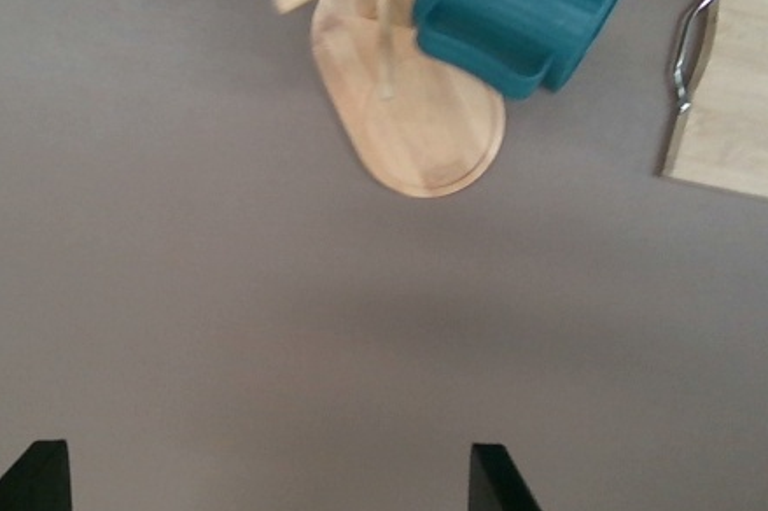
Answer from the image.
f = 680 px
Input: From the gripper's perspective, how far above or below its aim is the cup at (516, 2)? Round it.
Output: 16 cm up
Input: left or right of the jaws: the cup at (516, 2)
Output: right
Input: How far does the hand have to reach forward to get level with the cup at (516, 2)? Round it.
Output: roughly 20 cm
